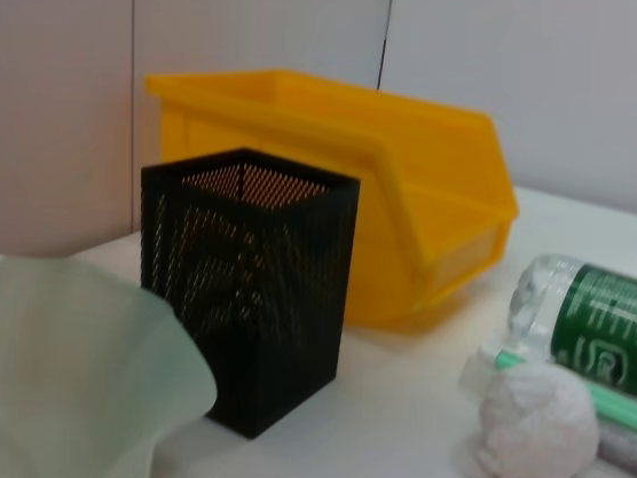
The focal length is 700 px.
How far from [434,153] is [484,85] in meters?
0.336

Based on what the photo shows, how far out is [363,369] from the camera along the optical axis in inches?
14.67

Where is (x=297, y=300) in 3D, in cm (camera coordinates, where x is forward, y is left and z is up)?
(30.2, 0.9, -2.7)

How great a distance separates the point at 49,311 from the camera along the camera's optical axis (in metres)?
0.319

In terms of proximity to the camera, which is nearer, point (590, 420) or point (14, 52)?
point (590, 420)

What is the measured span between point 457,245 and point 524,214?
11.89 inches

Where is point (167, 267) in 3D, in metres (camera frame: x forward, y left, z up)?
(0.305, 0.066, -0.013)

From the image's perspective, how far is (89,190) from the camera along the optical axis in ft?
1.580

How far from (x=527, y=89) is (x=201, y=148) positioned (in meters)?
0.448

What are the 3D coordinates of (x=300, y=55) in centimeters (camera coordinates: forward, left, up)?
(67.1, 1.7, 17.5)

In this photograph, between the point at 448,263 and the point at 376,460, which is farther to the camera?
the point at 448,263

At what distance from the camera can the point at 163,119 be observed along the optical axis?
460 mm

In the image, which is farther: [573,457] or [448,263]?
[448,263]

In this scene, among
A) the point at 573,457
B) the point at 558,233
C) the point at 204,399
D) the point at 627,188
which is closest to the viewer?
the point at 204,399

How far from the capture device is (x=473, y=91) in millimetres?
793

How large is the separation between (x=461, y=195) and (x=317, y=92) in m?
0.140

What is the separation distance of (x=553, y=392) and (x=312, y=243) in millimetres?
119

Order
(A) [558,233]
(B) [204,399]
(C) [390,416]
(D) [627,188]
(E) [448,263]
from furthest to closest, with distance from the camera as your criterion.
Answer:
(D) [627,188] → (A) [558,233] → (E) [448,263] → (C) [390,416] → (B) [204,399]

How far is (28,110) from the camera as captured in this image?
42.2 cm

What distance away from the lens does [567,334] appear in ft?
1.219

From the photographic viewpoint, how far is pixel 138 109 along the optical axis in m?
0.500

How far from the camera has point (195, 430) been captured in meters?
0.311

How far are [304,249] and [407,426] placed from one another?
10.3cm
